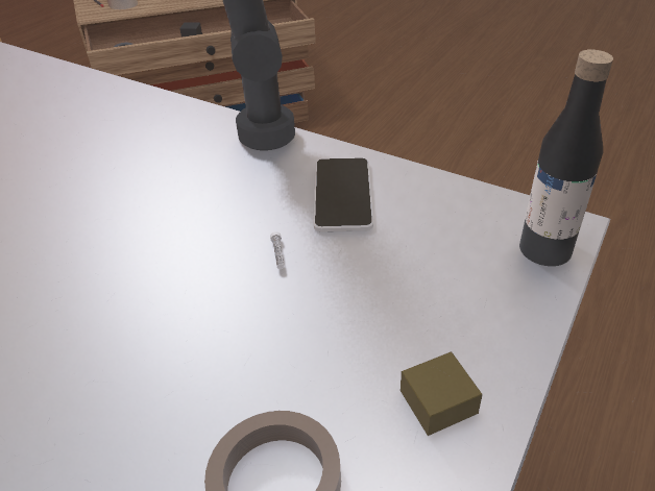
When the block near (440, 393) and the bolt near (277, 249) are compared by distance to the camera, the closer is the block.
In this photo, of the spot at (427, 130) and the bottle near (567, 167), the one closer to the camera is the bottle near (567, 167).
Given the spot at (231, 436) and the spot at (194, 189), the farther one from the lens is the spot at (194, 189).
